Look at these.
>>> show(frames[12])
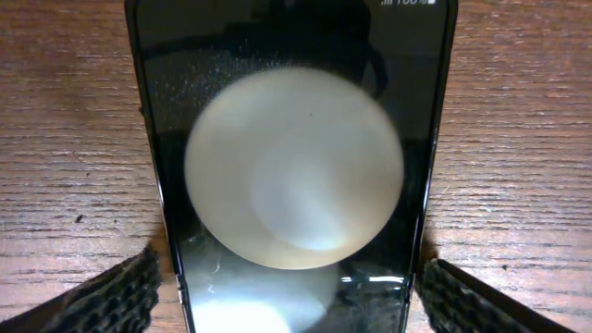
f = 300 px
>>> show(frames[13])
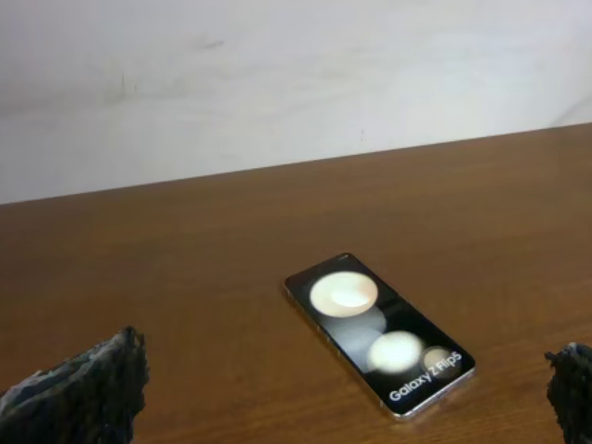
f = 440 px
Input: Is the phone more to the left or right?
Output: right
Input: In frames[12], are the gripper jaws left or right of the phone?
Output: right
